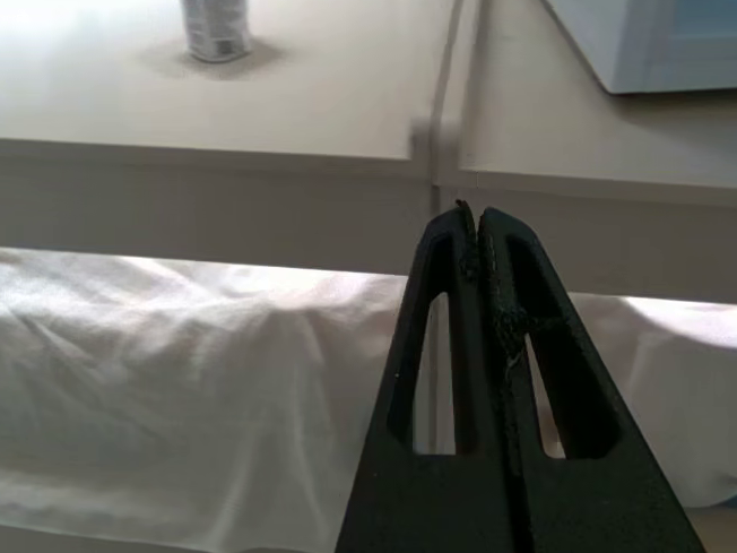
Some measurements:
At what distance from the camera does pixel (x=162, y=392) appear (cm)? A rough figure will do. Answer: About 83 cm
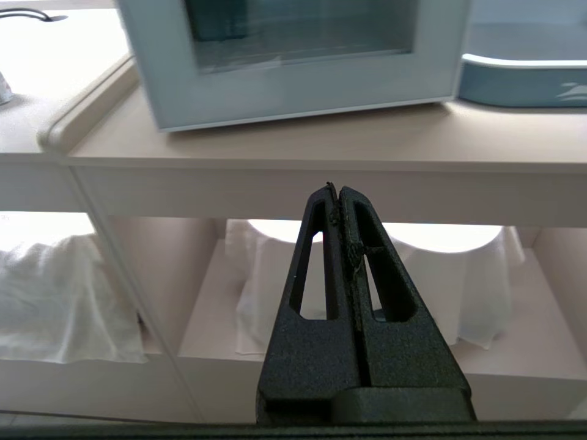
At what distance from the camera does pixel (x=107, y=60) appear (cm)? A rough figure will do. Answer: About 74 cm
